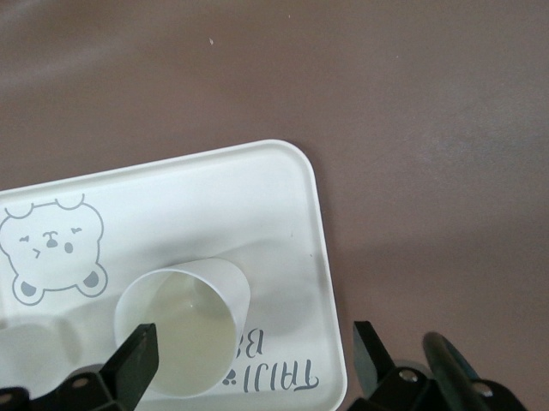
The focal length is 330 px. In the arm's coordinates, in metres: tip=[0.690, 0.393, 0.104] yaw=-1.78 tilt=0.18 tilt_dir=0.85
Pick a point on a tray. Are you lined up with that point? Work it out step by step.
Tray: pixel (81, 235)
Where the gripper would land: (281, 277)
Error right in the picture ~ -0.176 m
Error up in the picture ~ 0.032 m
Picture right, in the arm's axes = (cos(yaw), sin(yaw)) = (cos(-1.78), sin(-1.78)) = (-0.208, -0.978)
Picture up, in the arm's axes = (-sin(yaw), cos(yaw)) = (0.978, -0.208)
Move = error right * picture right + error up * picture up = -0.176 * (-0.208, -0.978) + 0.032 * (0.978, -0.208) = (0.068, 0.165) m
Goal = tip + move = (0.690, 0.393) + (0.068, 0.165) = (0.758, 0.558) m
Length of the move = sqrt(0.068**2 + 0.165**2) = 0.178 m
Lined up (within 0.02 m)? 0.178 >= 0.02, so no
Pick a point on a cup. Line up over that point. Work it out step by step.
Cup: pixel (195, 300)
Where the gripper would land: (281, 277)
Error right in the picture ~ -0.071 m
Error up in the picture ~ -0.020 m
Picture right, in the arm's axes = (cos(yaw), sin(yaw)) = (cos(-1.78), sin(-1.78)) = (-0.208, -0.978)
Picture up, in the arm's axes = (-sin(yaw), cos(yaw)) = (0.978, -0.208)
Move = error right * picture right + error up * picture up = -0.071 * (-0.208, -0.978) + (-0.020) * (0.978, -0.208) = (-0.005, 0.074) m
Goal = tip + move = (0.690, 0.393) + (-0.005, 0.074) = (0.685, 0.467) m
Length of the move = sqrt((-0.005)**2 + 0.074**2) = 0.074 m
Lined up before moving (within 0.02 m)? 0.074 >= 0.02, so no
